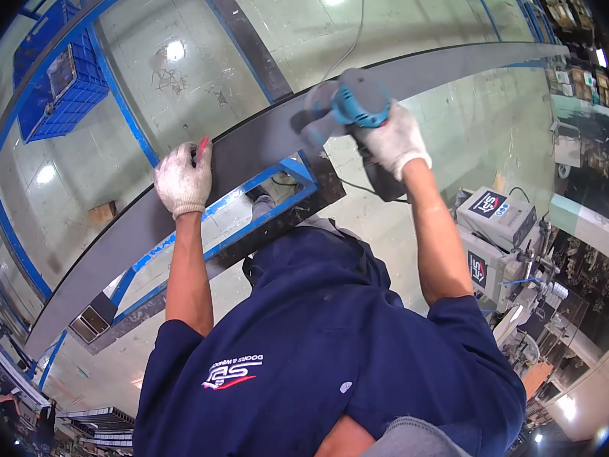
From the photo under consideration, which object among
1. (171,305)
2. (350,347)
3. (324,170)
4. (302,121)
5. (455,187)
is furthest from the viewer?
(455,187)

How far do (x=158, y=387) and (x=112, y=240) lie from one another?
1.253 ft

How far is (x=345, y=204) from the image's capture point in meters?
1.491

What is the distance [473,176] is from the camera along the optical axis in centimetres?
176.2

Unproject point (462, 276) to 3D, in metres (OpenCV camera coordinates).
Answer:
(0.246, 0.074, 0.299)

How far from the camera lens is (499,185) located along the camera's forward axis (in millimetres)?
1907

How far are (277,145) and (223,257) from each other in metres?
0.291

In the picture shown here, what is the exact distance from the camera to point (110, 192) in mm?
1002

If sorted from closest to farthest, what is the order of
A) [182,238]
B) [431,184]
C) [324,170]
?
[431,184]
[182,238]
[324,170]

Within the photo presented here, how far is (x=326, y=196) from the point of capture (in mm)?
558

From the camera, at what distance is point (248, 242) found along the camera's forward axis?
541 millimetres

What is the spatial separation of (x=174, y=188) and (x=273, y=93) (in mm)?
281

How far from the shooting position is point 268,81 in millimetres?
425

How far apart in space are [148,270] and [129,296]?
0.916 ft

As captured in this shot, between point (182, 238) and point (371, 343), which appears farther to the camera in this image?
point (182, 238)

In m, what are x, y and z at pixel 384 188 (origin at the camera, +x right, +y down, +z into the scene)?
(0.160, -0.080, 0.445)

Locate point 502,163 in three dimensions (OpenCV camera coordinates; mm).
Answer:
(2226, -725, 1848)

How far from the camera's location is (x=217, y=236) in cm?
129.8

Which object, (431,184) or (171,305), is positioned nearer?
(431,184)

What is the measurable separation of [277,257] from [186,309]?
21.7 cm

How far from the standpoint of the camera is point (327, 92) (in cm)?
39.3

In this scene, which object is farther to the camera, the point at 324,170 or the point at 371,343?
the point at 324,170

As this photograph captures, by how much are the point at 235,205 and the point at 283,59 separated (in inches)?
35.26
